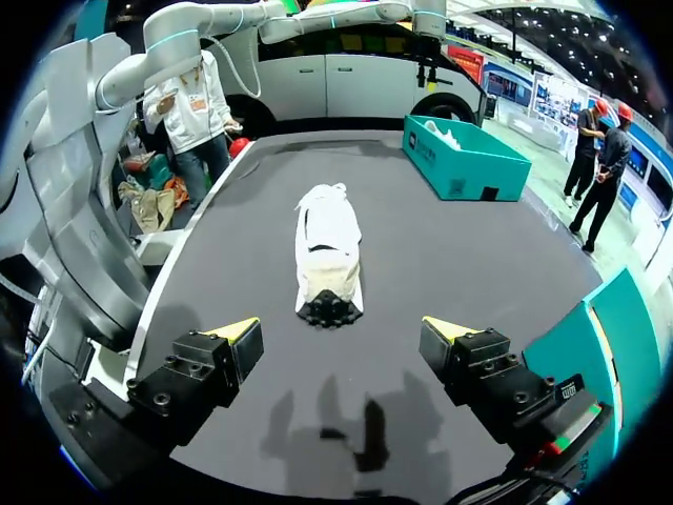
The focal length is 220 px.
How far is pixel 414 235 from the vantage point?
42.1 cm

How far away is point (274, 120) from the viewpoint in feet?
7.417

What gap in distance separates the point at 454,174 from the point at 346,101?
2.250m

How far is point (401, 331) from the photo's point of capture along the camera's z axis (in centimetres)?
27.9

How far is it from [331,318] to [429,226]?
0.946 ft

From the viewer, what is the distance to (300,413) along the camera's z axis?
0.654 feet

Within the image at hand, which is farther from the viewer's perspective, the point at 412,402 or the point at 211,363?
the point at 412,402

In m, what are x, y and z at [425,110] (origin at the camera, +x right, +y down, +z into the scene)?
(1.058, -1.655, 2.318)

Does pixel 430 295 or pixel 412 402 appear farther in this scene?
pixel 430 295

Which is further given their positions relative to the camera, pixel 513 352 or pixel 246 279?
pixel 246 279

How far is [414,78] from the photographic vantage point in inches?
78.79

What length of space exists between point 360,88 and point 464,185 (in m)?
2.250

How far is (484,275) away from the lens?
33.8 cm

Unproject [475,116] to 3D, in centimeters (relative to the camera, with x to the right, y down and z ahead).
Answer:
(189.5, -177.6, 235.1)

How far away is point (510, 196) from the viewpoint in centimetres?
50.5

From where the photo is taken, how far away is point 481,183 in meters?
0.477

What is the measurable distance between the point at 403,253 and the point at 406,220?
98 mm

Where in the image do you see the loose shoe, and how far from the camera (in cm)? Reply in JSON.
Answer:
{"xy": [327, 253], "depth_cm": 23.9}
